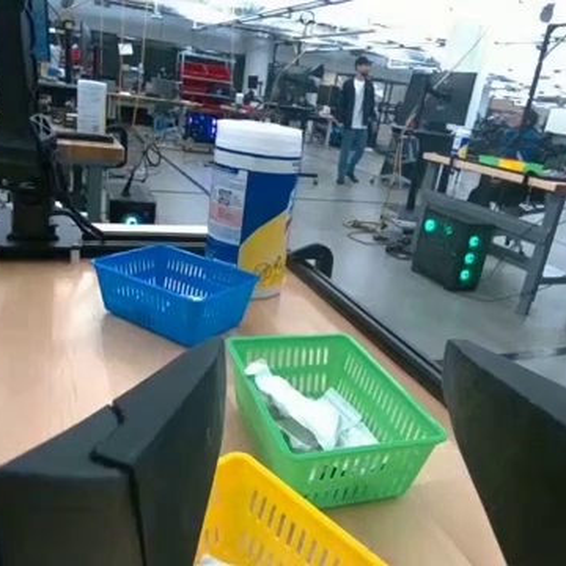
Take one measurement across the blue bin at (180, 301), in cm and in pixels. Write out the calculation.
Actual span ≈ 16.5 cm
Edge pixels: (96, 271), (242, 315)
Span in the image = √((242 - 96)² + (315 - 271)²) = 152 px
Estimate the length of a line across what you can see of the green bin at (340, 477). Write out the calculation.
Actual span ≈ 16.5 cm
Edge pixels: (246, 338), (400, 492)
Span in the image = √((400 - 246)² + (492 - 338)²) = 218 px
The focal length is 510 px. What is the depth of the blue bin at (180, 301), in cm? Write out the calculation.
Distance = focal length × actual span / span in the image = 510 × 16.5 / 152 = 55.4 cm
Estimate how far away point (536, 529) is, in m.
0.072
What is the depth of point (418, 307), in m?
2.721
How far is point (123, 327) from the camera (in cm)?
54.6
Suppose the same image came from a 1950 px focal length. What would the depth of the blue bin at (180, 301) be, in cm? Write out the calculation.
Distance = focal length × actual span / span in the image = 1950 × 16.5 / 152 = 211.7 cm
